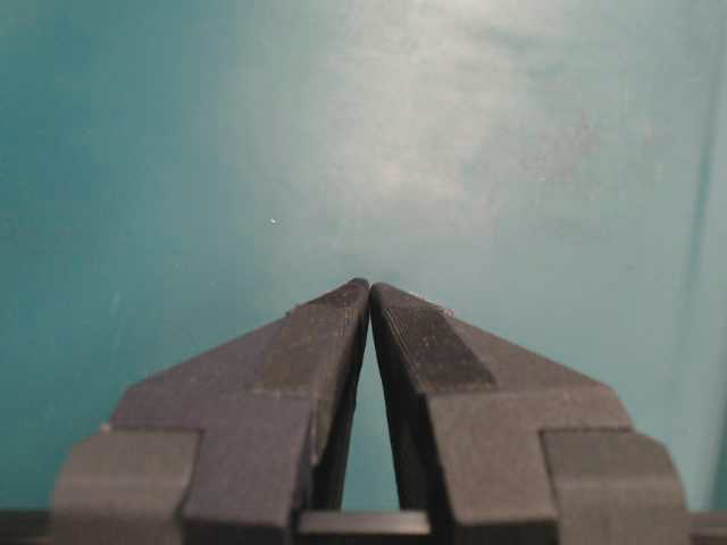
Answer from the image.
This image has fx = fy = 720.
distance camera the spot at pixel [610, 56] 0.278 meters
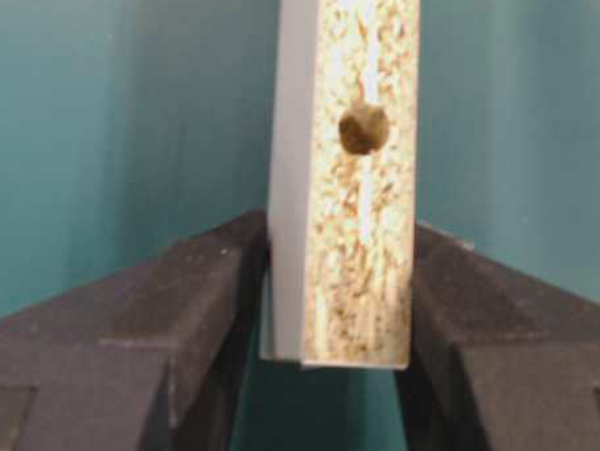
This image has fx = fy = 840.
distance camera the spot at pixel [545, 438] 0.078 meters
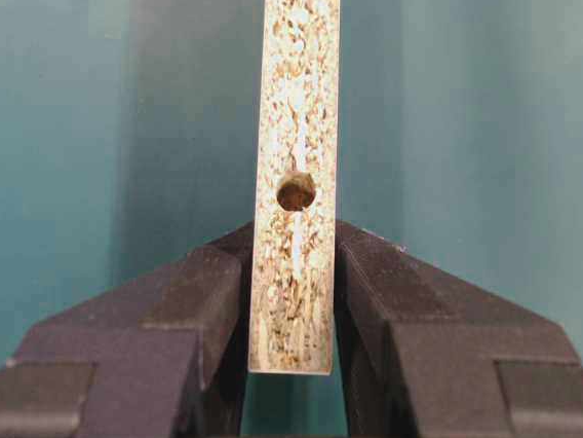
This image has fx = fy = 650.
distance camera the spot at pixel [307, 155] 0.140 meters
